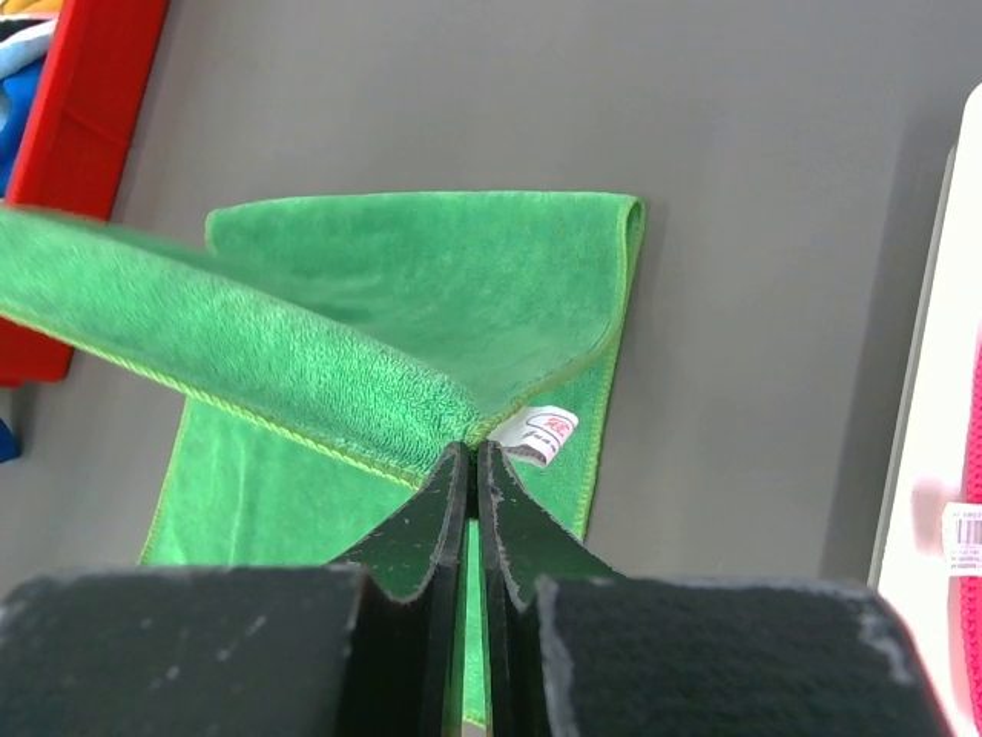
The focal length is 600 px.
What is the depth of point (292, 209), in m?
0.403
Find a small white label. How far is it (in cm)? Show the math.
Position in the image: (533, 436)
Edges: (516, 415), (559, 449)
Apparent span = √((559 − 516)² + (449 − 415)²) = 55 px
Actual span ≈ 1.5 cm
Distance = focal length × actual span ÷ apparent span = 600 × 1.5 ÷ 55 = 16.4 cm
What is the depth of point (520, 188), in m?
0.349
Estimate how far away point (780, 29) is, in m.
0.307
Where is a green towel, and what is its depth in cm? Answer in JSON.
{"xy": [346, 337], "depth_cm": 17.5}
